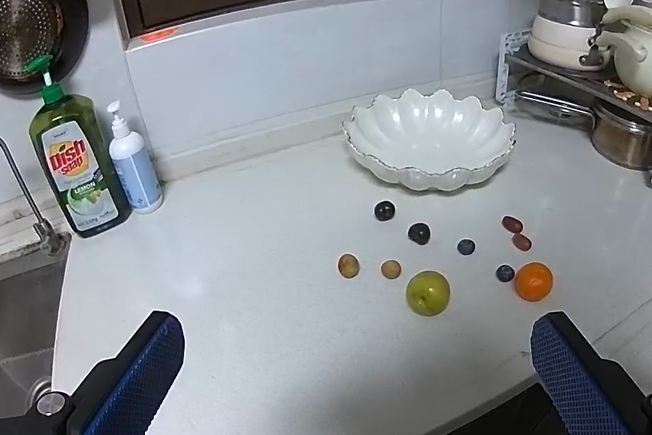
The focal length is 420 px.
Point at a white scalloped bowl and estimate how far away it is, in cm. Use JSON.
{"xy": [429, 140], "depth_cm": 75.2}
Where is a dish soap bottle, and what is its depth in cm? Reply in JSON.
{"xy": [77, 168], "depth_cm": 53.0}
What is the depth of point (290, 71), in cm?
72.2
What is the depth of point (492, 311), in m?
0.449
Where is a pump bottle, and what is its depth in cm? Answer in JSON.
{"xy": [134, 168], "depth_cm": 58.6}
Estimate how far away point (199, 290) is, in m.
0.499
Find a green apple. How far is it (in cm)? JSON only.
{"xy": [428, 293], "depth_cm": 43.5}
